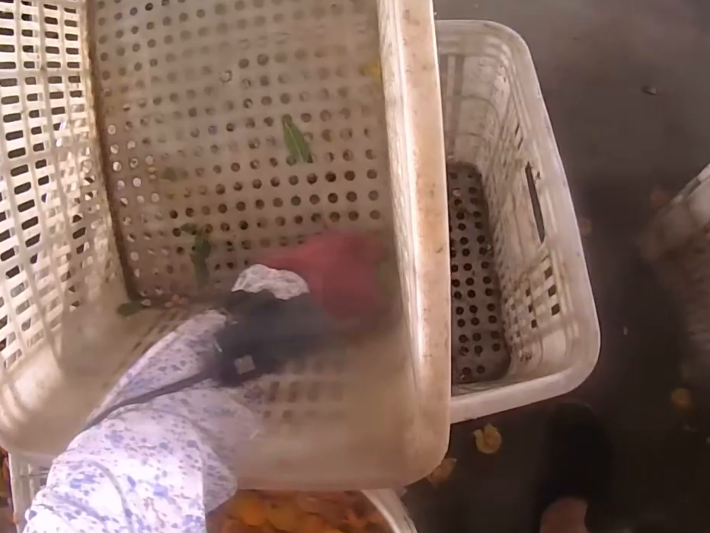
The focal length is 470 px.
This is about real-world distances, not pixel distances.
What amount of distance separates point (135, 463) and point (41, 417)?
211mm

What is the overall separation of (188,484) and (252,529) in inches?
11.15

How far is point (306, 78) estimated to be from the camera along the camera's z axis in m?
0.439

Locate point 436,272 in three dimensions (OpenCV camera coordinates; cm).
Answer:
(3.8, 0.3, 21.7)

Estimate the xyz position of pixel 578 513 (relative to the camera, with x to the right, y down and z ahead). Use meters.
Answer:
(0.262, 0.289, 0.452)

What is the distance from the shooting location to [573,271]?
33.7 cm

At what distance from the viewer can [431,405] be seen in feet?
0.796

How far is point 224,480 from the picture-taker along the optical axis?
24.6cm

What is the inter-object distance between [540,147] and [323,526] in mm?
421

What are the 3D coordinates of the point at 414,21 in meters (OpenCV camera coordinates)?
(0.025, -0.104, 0.179)

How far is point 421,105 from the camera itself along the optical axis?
0.191 meters

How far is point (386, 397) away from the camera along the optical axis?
0.319 metres

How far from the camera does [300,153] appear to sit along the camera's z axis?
18.45 inches

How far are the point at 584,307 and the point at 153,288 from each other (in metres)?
0.456

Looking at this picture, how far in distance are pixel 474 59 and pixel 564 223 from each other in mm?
224

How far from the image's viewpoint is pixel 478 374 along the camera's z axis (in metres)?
0.591

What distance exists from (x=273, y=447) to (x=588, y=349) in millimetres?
236

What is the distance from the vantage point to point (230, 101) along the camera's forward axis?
17.76 inches
